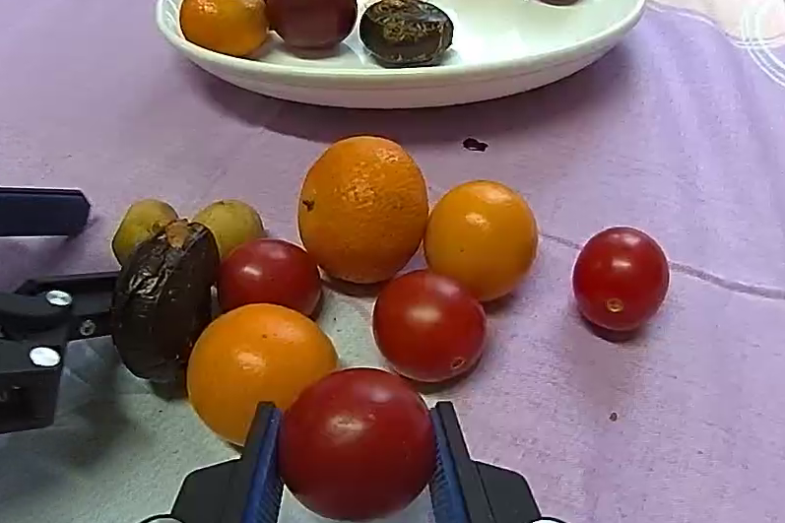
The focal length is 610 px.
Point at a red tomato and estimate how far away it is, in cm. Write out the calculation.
Pixel: (356, 442)
Edges: (280, 444), (434, 444)
Apparent size = 434 - 280 = 154 px
Real size ~ 2.8 cm
Distance = focal length * real size / apparent size = 610 * 2.8 / 154 = 11.1 cm
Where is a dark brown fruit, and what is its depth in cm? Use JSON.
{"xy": [163, 301], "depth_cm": 14.8}
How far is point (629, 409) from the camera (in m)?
0.153
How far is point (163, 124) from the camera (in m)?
0.264
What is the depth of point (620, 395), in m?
0.157
